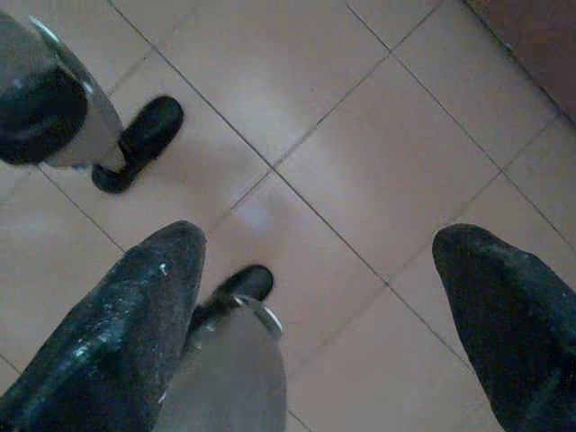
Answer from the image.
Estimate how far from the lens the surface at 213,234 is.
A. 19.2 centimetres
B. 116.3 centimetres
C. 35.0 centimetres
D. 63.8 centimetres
D.
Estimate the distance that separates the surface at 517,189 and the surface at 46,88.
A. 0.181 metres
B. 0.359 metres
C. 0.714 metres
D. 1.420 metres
C.
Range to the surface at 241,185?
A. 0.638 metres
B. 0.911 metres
A.
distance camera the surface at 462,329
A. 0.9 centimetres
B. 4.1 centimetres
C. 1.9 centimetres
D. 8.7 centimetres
D.
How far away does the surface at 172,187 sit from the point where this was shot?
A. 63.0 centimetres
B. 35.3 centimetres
A.
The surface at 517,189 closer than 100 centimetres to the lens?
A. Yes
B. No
A.
